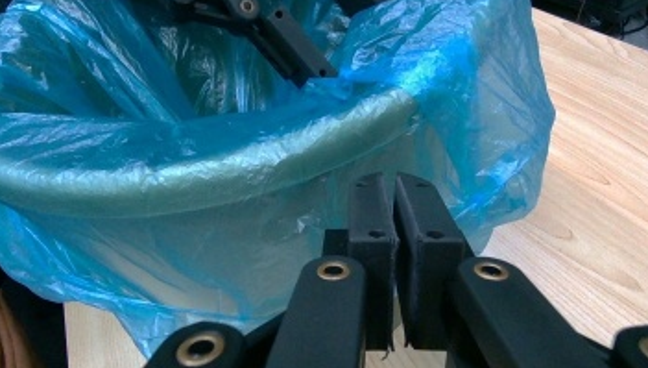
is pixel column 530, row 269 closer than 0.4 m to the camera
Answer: Yes.
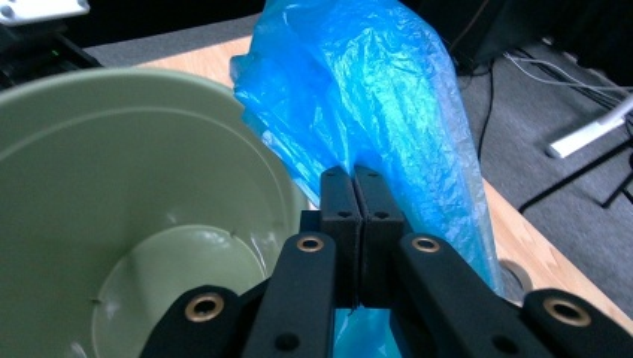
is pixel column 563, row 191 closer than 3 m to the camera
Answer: Yes.
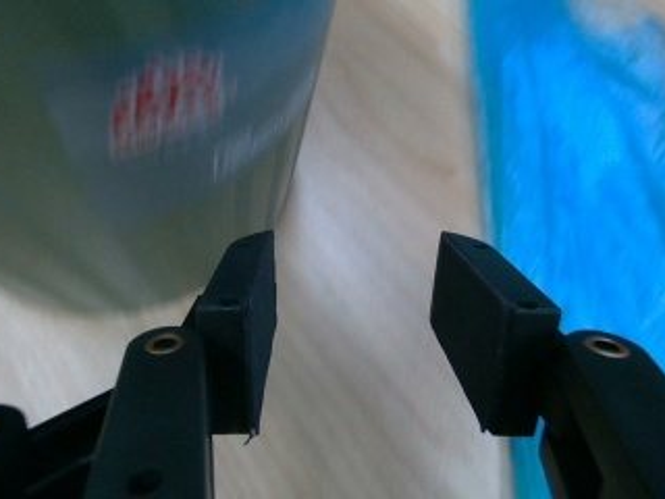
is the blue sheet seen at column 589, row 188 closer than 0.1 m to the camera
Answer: No.
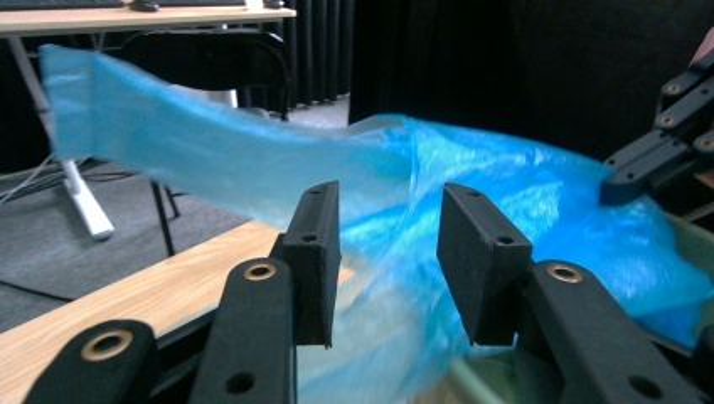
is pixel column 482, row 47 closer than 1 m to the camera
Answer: No.
